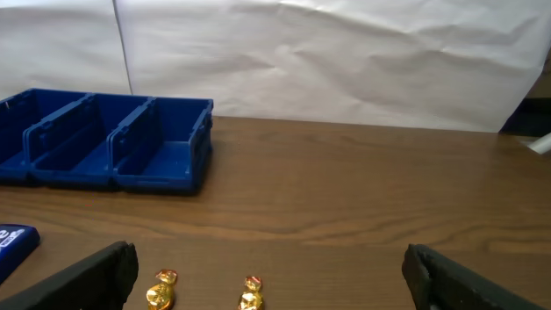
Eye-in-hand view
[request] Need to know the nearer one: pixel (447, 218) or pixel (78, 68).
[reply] Pixel (447, 218)
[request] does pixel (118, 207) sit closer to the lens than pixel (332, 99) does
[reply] Yes
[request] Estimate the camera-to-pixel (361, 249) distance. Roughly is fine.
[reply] 32 cm
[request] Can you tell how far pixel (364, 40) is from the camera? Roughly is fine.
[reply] 54 cm
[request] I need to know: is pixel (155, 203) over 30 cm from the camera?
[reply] Yes
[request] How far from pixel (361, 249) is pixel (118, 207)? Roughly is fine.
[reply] 29 cm
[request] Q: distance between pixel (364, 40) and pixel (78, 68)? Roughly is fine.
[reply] 55 cm
